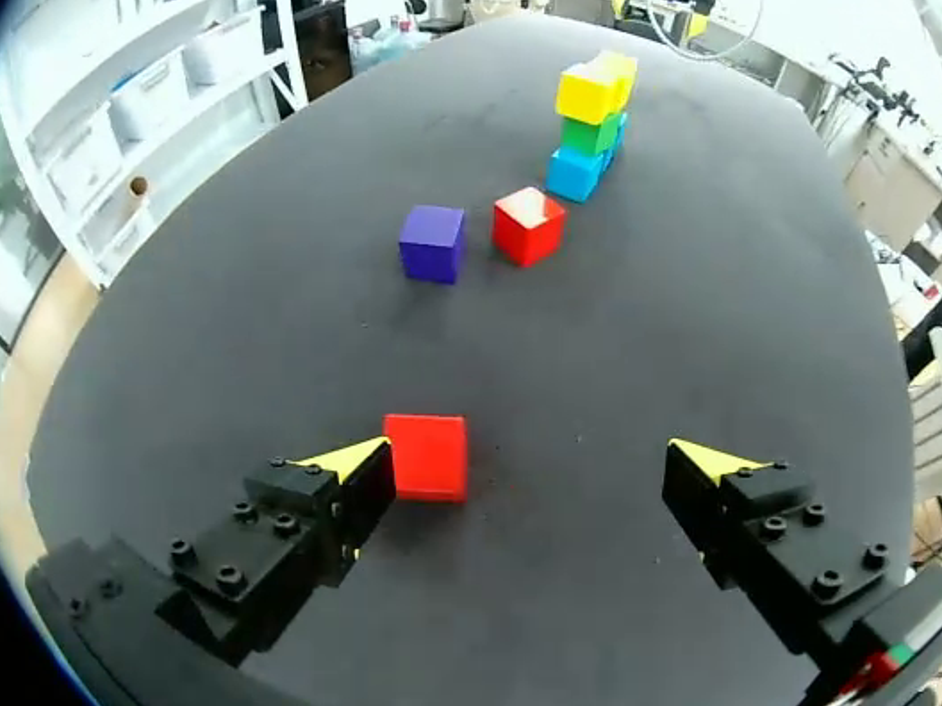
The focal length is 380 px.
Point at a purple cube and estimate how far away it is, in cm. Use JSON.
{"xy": [432, 229], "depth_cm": 19.2}
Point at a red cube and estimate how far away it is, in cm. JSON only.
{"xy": [528, 218], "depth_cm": 20.4}
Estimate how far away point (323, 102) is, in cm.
34.3
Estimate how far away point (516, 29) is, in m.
0.57
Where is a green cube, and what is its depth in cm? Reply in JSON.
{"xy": [591, 139], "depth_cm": 23.5}
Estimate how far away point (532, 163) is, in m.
0.29
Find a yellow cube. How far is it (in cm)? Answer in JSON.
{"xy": [587, 86], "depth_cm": 20.2}
